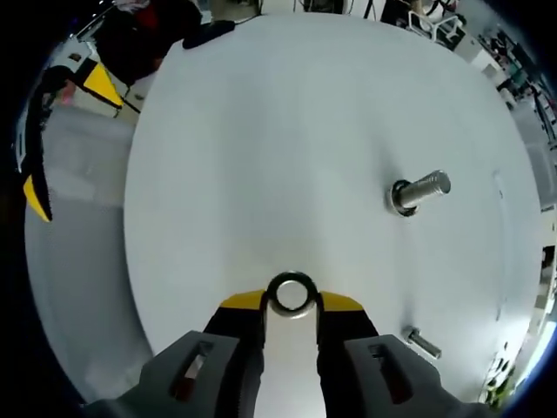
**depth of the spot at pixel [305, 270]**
~14.7cm.

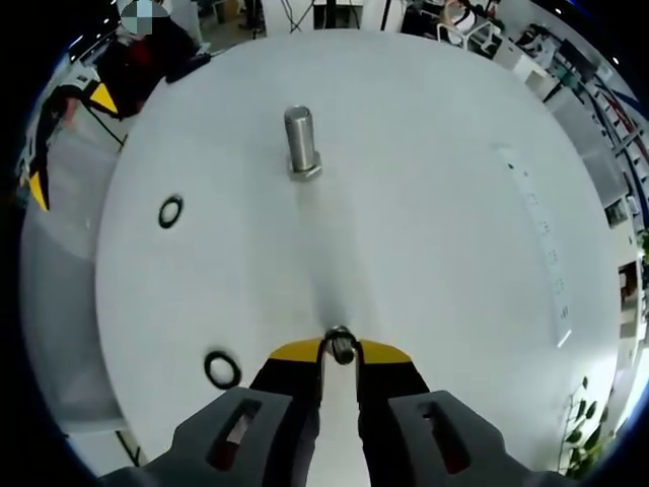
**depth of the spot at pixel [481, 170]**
~19.8cm.

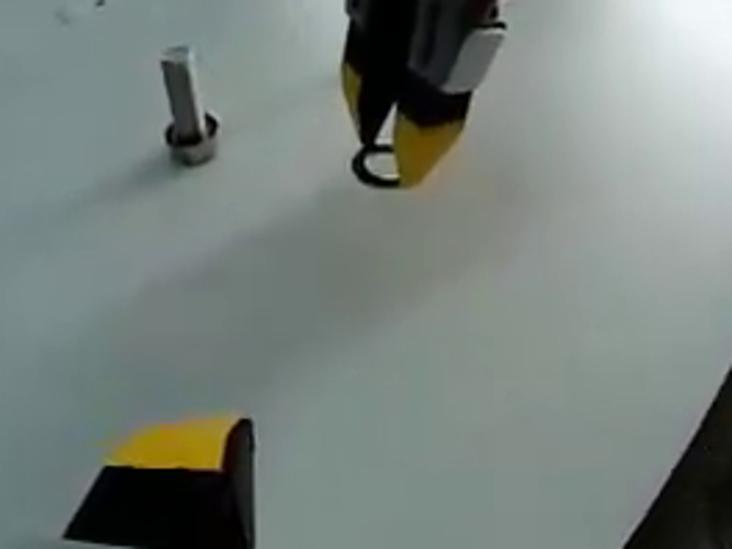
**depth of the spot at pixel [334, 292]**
~27.8cm.

